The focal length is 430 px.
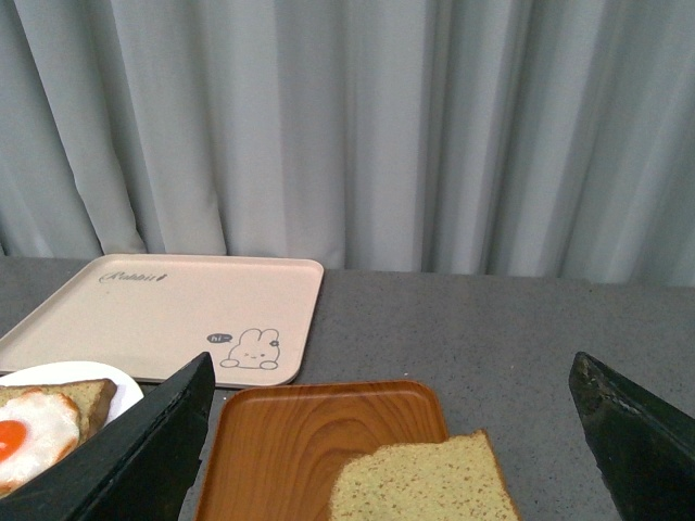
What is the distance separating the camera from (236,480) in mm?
377

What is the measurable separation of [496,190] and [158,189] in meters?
0.49

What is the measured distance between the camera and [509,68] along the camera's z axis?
0.54 metres

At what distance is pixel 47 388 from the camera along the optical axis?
0.41m

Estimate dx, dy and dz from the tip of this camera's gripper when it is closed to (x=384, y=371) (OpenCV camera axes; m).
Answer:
(0.034, 0.099, 0.394)

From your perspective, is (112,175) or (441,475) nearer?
(441,475)

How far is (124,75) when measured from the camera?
0.56 meters

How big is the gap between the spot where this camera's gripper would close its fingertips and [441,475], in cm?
28.8

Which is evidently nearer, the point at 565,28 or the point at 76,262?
the point at 565,28

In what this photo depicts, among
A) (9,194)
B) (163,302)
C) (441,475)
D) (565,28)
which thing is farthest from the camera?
(9,194)

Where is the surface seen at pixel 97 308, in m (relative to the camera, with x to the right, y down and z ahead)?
(-0.350, 0.060, 0.600)

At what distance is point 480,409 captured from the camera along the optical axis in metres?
0.44

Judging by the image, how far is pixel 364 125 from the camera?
1.911ft

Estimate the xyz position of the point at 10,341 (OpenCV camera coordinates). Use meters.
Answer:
(-0.422, 0.094, 0.535)

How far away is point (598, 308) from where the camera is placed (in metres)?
0.60

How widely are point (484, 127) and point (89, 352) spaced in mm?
579

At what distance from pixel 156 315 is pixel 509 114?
551 millimetres

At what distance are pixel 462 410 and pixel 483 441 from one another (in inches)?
2.97

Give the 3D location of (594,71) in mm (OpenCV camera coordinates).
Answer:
(307, -243, 533)

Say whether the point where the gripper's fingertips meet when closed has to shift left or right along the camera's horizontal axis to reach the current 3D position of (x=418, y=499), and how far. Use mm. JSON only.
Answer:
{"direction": "right", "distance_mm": 45}

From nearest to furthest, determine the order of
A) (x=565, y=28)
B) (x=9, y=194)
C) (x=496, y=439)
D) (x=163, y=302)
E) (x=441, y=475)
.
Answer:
(x=441, y=475)
(x=496, y=439)
(x=565, y=28)
(x=163, y=302)
(x=9, y=194)

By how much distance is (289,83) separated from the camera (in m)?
0.54

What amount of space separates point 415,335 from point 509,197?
26.3 cm

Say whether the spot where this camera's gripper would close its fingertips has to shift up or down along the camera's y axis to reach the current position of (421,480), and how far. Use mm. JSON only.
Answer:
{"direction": "down", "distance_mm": 147}

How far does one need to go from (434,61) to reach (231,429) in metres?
0.49

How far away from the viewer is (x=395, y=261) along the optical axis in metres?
0.68

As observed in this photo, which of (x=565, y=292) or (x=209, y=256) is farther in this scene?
(x=209, y=256)
